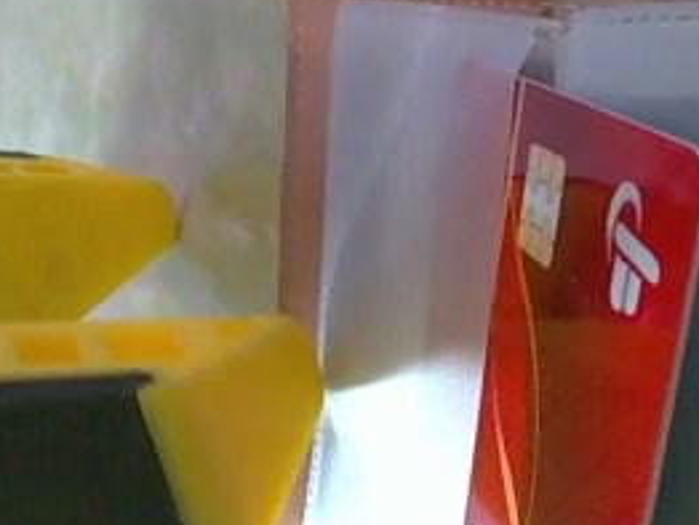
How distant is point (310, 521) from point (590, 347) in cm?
8.4

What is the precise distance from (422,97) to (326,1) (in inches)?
1.23

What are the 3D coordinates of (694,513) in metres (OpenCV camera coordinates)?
(0.034, 0.024, 0.101)

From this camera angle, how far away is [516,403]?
11.0 cm

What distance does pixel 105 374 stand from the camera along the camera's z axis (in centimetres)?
12.8

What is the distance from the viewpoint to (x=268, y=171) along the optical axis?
20.0 cm

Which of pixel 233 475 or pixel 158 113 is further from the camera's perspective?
pixel 158 113

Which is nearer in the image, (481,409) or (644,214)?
(644,214)

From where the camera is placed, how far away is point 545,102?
103 mm

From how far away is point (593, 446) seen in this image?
9.6cm

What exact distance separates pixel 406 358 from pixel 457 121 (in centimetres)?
3.3

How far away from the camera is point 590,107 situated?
95mm

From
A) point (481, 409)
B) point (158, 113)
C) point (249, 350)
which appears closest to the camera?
point (481, 409)

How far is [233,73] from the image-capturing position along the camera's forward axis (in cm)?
21.4

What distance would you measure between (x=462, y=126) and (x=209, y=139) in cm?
11.4

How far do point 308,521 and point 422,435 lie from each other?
0.04 m

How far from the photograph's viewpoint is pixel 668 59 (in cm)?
9.5

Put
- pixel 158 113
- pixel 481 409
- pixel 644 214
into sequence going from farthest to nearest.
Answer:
1. pixel 158 113
2. pixel 481 409
3. pixel 644 214

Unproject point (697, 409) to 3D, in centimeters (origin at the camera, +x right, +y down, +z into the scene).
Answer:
(3.3, 1.4, 10.0)

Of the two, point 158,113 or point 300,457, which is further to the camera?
point 158,113

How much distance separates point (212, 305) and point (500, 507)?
0.12 m

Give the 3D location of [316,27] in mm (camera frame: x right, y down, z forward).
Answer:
(-5, -35, 154)

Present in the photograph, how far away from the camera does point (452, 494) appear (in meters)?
0.12
